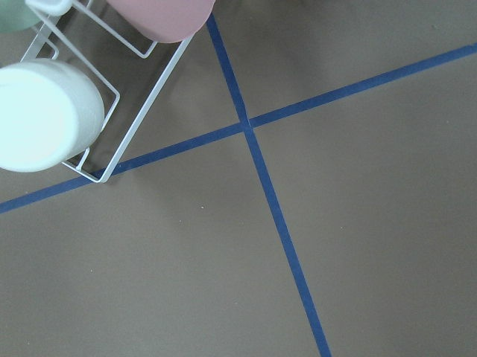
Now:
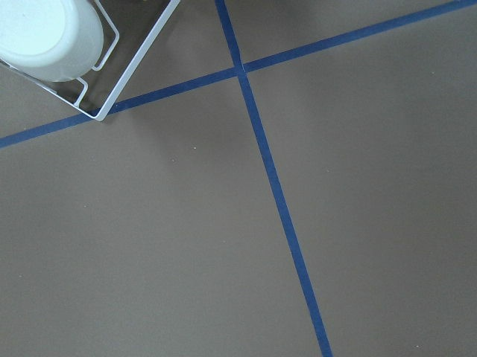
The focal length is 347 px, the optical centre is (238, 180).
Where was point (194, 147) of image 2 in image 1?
[202, 207]
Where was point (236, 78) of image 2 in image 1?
[242, 134]
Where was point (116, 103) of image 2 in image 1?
[119, 163]
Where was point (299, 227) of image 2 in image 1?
[313, 286]
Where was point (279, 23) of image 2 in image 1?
[285, 75]
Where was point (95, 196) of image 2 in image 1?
[101, 260]
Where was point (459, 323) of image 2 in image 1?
out of view
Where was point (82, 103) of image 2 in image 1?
[84, 166]
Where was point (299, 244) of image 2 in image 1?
[314, 304]
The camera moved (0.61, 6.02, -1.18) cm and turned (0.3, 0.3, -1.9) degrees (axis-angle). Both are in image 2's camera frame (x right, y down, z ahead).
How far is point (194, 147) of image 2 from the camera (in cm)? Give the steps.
In image 1: (202, 207)
Lens distortion: small
With the camera's turn undone = (202, 207) rotated by (-0.3, -0.3, 1.9) degrees = (199, 208)
Disparity in y = 208 - 147 = 61 px
Pixels from centre = 208 - 180 = 28 px
Depth = (focal length · move down - pixels from centre · move ahead) / disparity = (347 · 6.02 - 28 · (-1.18)) / 61 = (2088.94 - (-33.04)) / 61 = 2121.98 / 61 = 34.8 cm
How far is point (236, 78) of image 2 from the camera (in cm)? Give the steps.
In image 1: (242, 134)
Lens distortion: small
With the camera's turn undone = (242, 134) rotated by (-0.3, -0.3, 1.9) degrees = (242, 136)
Disparity in y = 136 - 78 = 58 px
Pixels from centre = 136 - 180 = -44 px
Depth = (focal length · move down - pixels from centre · move ahead) / disparity = (347 · 6.02 - (-44) · (-1.18)) / 58 = (2088.94 - 51.92) / 58 = 2037.02 / 58 = 35.1 cm
